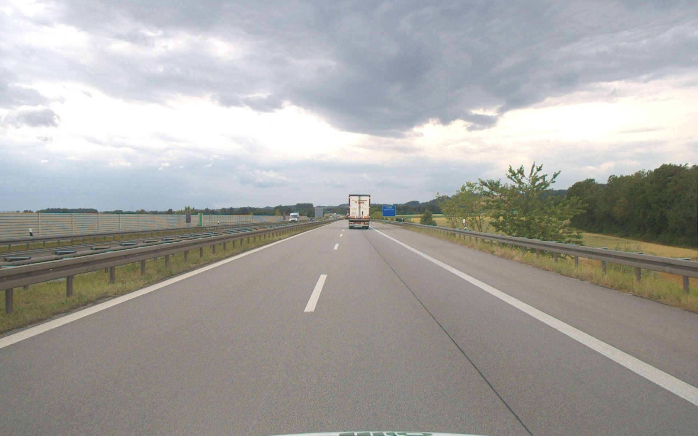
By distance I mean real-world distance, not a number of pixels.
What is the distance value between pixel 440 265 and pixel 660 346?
37.4ft

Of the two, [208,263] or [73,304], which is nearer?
[73,304]

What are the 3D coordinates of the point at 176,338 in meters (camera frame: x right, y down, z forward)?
(-2.20, 1.47, 7.27)

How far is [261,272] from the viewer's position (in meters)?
15.8

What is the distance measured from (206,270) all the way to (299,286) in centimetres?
478

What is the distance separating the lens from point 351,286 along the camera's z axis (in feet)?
41.9

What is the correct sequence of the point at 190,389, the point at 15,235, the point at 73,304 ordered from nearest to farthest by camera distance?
the point at 190,389, the point at 73,304, the point at 15,235

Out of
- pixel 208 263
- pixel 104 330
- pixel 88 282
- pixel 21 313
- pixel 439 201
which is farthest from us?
pixel 439 201

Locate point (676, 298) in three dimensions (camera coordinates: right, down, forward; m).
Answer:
(5.87, 1.45, 10.69)

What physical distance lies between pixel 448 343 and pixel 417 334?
0.59 meters

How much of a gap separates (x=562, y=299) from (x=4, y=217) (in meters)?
34.7

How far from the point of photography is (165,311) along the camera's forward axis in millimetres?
9320

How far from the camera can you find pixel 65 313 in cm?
917

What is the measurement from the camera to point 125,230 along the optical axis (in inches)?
2189

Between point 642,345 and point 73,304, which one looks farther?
point 73,304

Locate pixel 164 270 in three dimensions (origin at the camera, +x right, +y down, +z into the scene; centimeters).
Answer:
(-518, 145, 1600)

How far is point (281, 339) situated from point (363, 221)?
62584 mm

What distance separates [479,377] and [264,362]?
220 cm

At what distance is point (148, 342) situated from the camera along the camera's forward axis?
7080 millimetres

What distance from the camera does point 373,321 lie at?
8.63 meters

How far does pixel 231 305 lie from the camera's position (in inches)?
393

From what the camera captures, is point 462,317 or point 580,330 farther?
point 462,317

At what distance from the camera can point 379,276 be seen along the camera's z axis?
14966 mm
